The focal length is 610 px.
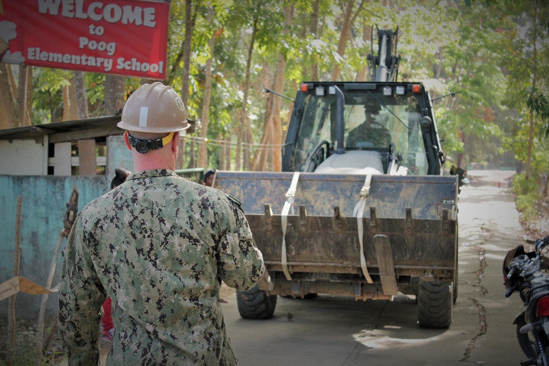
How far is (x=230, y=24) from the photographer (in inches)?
507

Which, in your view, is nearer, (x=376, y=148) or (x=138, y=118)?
(x=138, y=118)

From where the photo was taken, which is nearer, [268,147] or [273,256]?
[273,256]

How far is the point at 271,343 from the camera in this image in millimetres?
6020

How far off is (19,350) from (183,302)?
13.2 ft

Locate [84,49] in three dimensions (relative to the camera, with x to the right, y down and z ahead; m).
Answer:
(-2.10, -1.48, 6.70)

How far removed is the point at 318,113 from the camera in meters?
7.91

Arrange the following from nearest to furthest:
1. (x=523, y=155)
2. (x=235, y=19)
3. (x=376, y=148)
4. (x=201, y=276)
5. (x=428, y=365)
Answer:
1. (x=201, y=276)
2. (x=428, y=365)
3. (x=376, y=148)
4. (x=235, y=19)
5. (x=523, y=155)

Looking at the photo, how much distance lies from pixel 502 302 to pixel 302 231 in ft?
12.1

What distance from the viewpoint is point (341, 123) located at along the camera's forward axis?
745 centimetres

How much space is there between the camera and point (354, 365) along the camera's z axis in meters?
5.25

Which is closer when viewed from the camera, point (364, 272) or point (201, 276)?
point (201, 276)

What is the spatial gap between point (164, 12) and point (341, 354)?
13.5 ft

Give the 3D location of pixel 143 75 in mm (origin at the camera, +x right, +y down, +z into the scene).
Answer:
(-1467, -1199, 6809)

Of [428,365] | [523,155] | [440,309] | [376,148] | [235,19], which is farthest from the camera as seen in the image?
[523,155]

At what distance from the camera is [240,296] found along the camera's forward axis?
22.3 feet

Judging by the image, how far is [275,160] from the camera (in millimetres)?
18141

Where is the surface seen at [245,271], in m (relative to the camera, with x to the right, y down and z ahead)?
(-0.12, 0.35, 2.39)

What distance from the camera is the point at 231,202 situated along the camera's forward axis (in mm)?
2426

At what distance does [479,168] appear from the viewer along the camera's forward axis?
68812 mm

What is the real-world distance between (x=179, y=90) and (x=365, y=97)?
7999 mm

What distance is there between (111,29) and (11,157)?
200cm

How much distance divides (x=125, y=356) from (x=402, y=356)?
12.5ft
